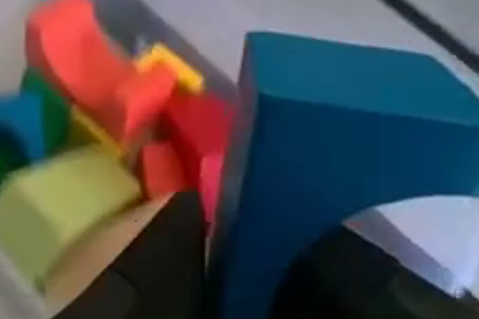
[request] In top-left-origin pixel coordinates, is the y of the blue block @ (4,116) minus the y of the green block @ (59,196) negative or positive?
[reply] Negative.
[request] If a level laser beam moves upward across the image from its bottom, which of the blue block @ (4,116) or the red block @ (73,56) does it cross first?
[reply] The blue block.
